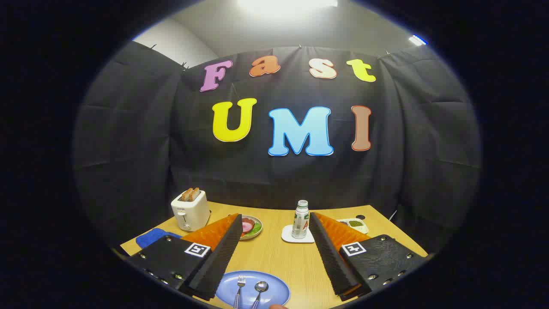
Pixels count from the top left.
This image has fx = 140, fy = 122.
Q1. Please compare point (389, 110) and point (306, 64) and say which is nearer to the camera.
A1. point (389, 110)

Q2. Give me the range from the camera to point (246, 202). (in millimeters)
A2. 854

Q3. Distance from camera to point (333, 137): does it exceed 600 mm?
A3. yep

